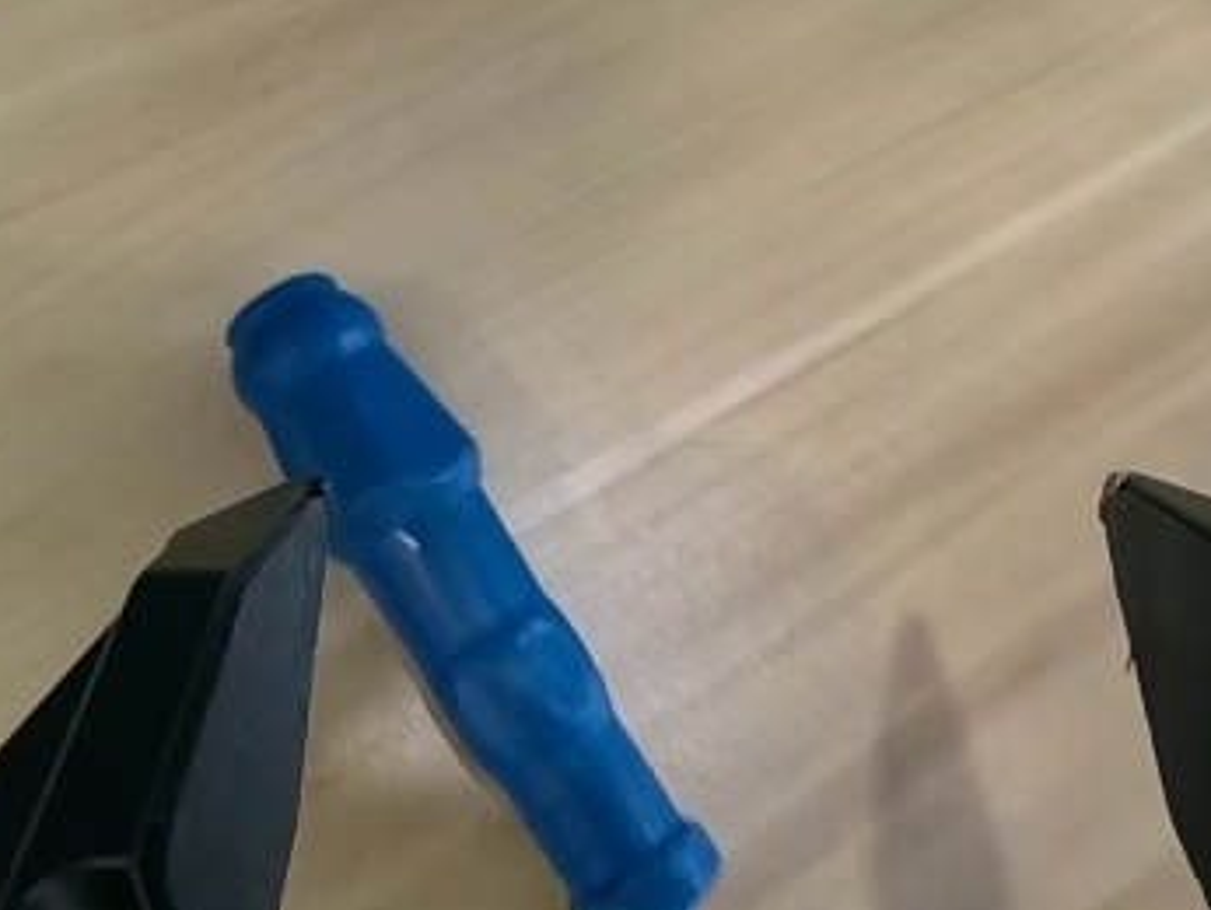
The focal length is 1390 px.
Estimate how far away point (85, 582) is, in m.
0.173
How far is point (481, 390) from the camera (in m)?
0.185
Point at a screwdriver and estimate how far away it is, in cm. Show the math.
Location: (351, 418)
Edge pixels: (434, 708), (569, 627)
Size in pixels = sqrt((569 - 434)**2 + (708 - 627)**2) = 157 px
True size ~ 1.9 cm
Distance = focal length * true size / size in pixels = 1390 * 1.9 / 157 = 16.8 cm
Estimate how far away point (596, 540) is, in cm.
18.1
